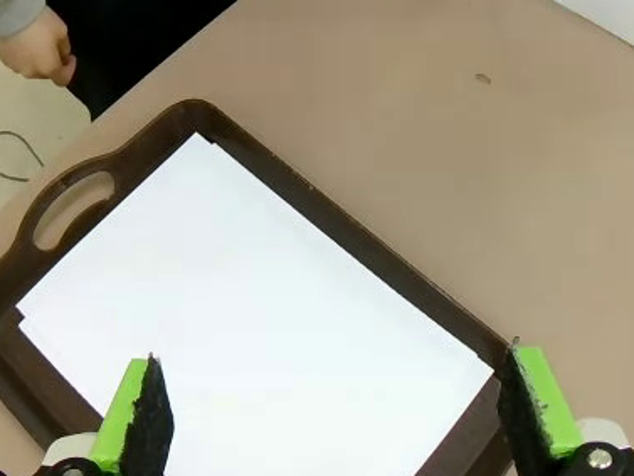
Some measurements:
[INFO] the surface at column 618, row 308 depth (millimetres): 487
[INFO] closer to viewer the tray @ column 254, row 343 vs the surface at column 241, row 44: tray @ column 254, row 343
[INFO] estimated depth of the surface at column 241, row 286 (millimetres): 467
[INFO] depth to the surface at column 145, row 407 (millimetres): 120
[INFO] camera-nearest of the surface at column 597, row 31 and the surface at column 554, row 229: surface at column 554, row 229
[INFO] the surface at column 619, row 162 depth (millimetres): 539
